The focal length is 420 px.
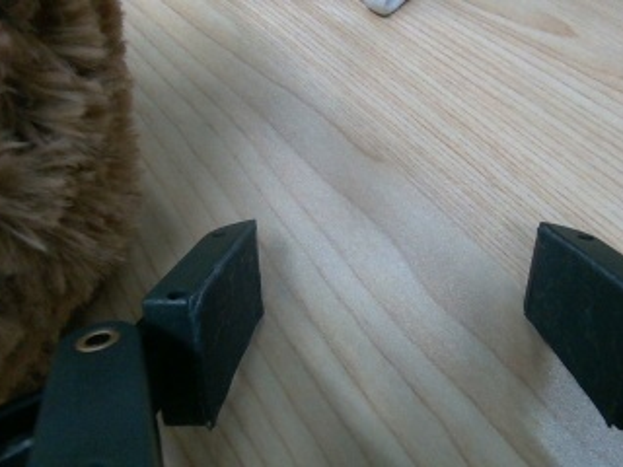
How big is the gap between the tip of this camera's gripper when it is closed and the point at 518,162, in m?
0.052

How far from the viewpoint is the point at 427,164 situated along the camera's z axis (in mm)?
124

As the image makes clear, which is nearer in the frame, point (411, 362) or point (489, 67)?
point (411, 362)

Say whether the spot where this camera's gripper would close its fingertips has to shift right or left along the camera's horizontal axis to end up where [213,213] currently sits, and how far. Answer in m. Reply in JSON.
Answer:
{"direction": "left", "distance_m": 0.047}

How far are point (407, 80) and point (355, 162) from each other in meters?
0.039

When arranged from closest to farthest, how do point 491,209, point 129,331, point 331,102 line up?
1. point 129,331
2. point 491,209
3. point 331,102

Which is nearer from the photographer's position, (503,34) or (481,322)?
(481,322)

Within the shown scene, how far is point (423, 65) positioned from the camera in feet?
0.473

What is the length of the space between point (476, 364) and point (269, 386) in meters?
0.048

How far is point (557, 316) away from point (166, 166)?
112 millimetres

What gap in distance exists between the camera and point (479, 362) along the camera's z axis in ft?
0.313

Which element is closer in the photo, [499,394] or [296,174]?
[499,394]

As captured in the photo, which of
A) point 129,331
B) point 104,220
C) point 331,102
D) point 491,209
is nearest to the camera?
point 129,331

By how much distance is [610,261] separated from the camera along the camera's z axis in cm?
6.7

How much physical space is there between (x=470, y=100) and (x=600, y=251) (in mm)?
80

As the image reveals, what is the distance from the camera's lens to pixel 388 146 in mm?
128

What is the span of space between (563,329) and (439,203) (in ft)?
0.168

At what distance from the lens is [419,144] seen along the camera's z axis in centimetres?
12.8

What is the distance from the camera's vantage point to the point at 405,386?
0.312 ft

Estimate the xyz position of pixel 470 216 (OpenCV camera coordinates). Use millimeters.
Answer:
(44, -5, 114)

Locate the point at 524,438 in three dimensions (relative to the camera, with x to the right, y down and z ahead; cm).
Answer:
(4.6, 4.4, 8.7)

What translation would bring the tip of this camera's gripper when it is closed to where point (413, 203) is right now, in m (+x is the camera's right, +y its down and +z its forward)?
(0.009, -0.015, 0.007)

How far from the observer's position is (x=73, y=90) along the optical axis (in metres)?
0.071

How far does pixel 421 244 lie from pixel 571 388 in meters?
0.049

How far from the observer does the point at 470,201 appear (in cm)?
11.6

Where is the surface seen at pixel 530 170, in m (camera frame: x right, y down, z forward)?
(0.065, -0.019, 0.120)

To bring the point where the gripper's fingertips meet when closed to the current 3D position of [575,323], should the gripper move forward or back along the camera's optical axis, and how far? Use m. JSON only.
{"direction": "back", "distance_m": 0.040}
